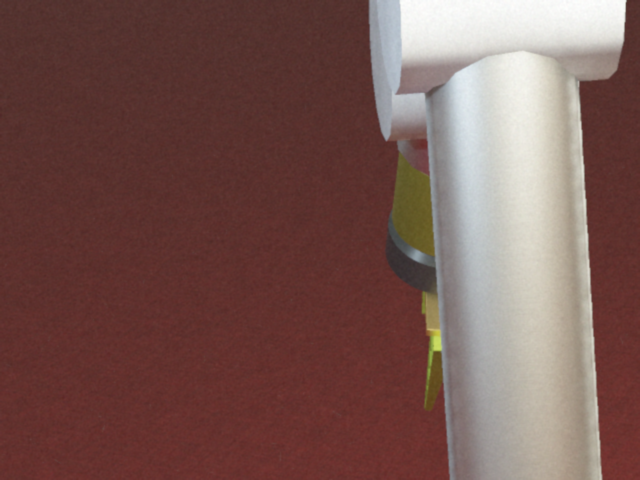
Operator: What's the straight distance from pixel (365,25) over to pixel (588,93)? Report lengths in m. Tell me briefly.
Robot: It's about 0.7 m.
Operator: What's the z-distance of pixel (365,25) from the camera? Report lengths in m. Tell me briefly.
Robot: 3.9 m from the camera.
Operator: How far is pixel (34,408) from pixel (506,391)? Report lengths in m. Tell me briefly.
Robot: Approximately 1.3 m.
